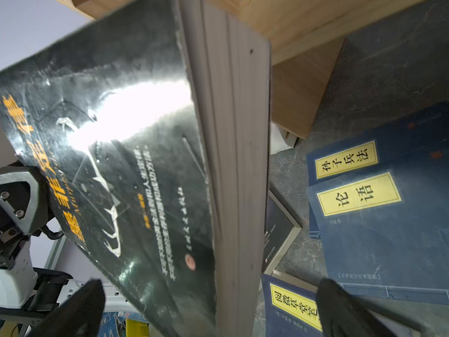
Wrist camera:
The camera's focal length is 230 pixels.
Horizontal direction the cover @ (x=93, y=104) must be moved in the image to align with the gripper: right.
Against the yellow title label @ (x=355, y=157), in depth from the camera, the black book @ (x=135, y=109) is closer.
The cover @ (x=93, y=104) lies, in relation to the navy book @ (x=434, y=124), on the left side of it in the image.
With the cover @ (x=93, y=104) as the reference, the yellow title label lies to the right in the picture.
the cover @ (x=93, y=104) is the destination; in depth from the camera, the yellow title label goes closer
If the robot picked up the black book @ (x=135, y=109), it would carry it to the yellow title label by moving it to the right in the frame.
